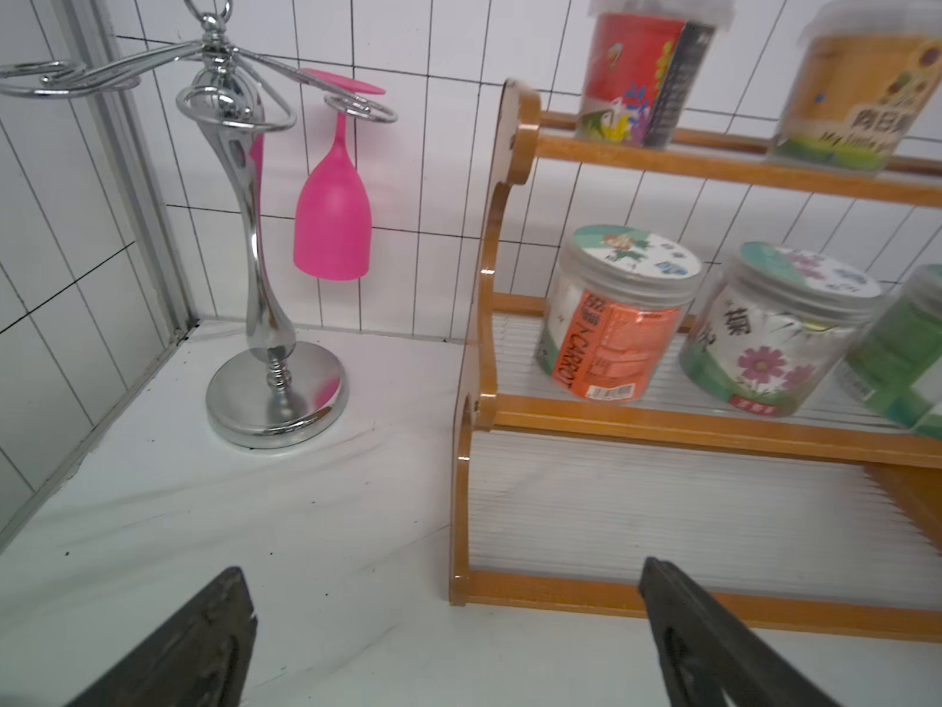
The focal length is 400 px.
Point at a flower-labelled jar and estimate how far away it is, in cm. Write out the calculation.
Location: (772, 330)
Edge pixels: (738, 409), (817, 254)
Apparent size = sqrt((817 - 738)^2 + (409 - 254)^2) = 174 px
Real size: about 10.8 cm
Distance = focal length * real size / apparent size = 400 * 10.8 / 174 = 24.8 cm
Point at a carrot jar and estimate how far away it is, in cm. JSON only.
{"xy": [612, 323], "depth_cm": 22.9}
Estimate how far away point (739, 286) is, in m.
0.247
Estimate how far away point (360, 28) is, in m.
0.394
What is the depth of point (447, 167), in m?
0.461
